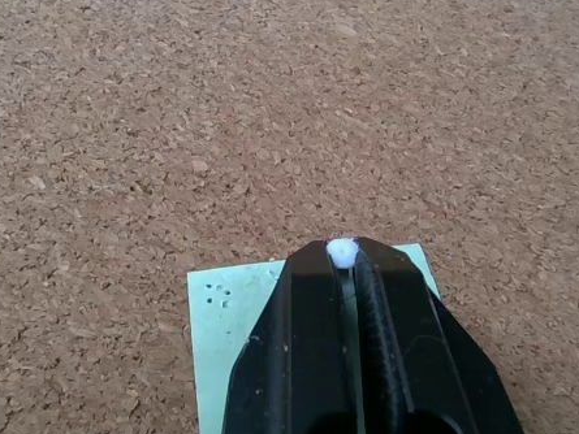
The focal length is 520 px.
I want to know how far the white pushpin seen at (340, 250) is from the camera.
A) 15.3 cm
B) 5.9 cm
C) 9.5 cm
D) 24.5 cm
C) 9.5 cm

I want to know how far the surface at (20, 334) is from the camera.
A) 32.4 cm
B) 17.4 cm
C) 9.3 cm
C) 9.3 cm

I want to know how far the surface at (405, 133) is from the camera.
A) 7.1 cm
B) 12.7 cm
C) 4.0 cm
B) 12.7 cm

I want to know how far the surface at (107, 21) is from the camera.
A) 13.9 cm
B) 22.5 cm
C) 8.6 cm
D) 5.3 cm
A) 13.9 cm

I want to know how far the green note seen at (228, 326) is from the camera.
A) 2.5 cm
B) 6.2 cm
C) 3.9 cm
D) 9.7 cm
D) 9.7 cm

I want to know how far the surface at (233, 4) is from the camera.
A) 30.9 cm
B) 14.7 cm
B) 14.7 cm

